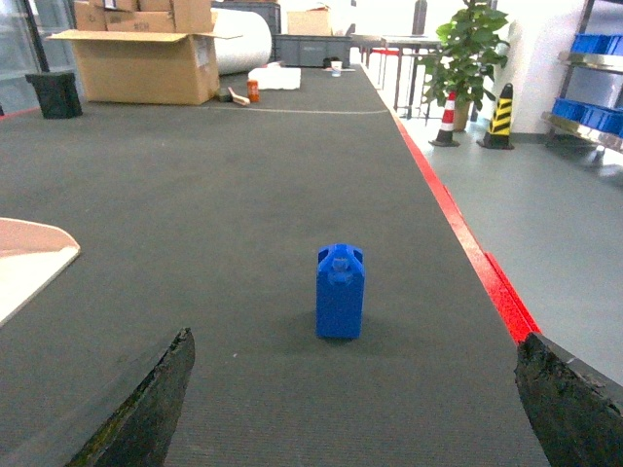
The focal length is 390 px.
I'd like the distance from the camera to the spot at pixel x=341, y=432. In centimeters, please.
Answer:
Around 30.6 centimeters.
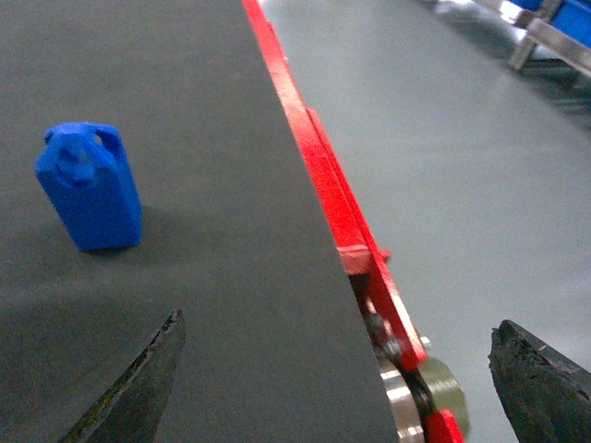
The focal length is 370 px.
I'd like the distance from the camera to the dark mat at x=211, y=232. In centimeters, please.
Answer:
Around 30.9 centimeters.
